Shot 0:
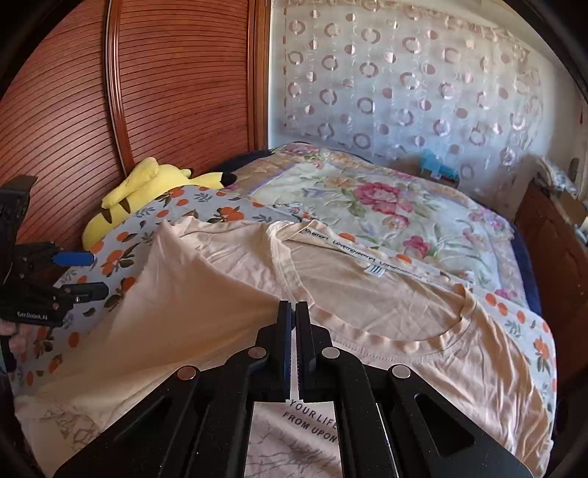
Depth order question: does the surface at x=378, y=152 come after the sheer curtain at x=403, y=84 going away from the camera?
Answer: yes
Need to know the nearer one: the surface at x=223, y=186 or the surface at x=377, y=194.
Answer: the surface at x=223, y=186
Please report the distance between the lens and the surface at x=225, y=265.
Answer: 224 mm
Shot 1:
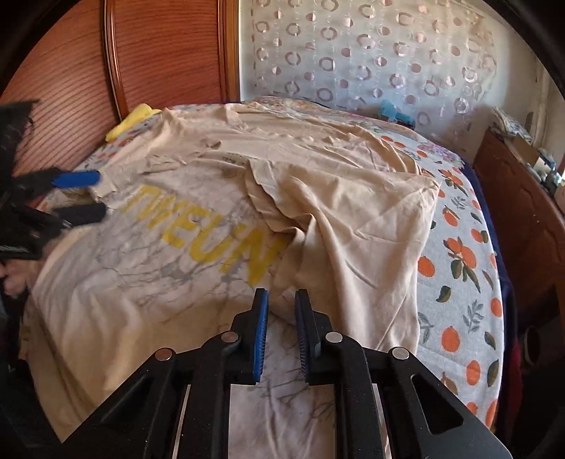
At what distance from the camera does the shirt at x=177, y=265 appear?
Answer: 145 mm
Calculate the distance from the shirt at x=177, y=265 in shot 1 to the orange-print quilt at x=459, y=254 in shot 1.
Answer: 246 mm
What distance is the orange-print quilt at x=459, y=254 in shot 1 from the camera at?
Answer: 158 mm
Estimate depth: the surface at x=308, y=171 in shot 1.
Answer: 211 mm
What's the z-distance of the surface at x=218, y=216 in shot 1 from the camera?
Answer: 176 mm
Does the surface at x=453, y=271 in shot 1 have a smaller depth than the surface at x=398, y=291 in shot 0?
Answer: yes
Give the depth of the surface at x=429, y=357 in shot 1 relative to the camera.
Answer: 104 mm
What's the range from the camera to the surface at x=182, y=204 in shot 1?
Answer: 185 mm
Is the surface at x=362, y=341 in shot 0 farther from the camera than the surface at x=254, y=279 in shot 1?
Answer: yes
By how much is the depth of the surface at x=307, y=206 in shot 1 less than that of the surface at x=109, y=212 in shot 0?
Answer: 275 mm
